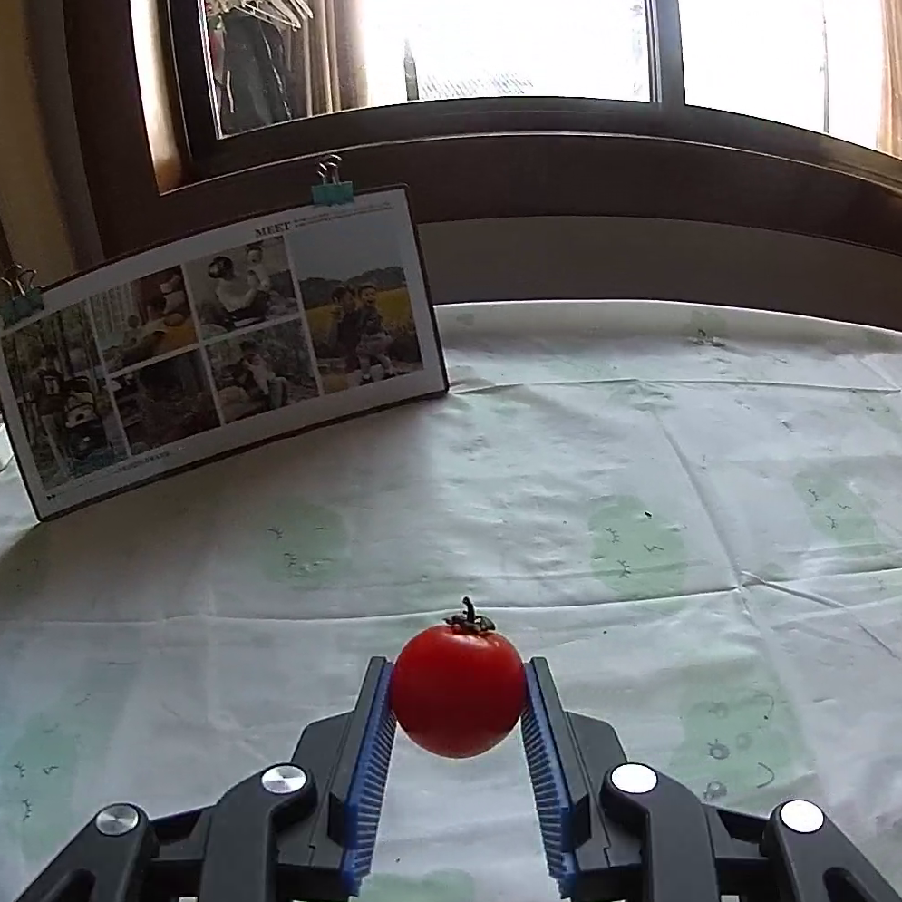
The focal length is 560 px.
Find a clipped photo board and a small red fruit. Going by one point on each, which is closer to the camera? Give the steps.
Clipped photo board: at (225, 341), depth: about 30.3 cm
Small red fruit: at (457, 684), depth: about 10.1 cm
Comparison: 10.1 < 30.3
Closer: small red fruit
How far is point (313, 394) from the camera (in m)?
0.333
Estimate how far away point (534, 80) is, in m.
0.633
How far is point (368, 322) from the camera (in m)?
0.328
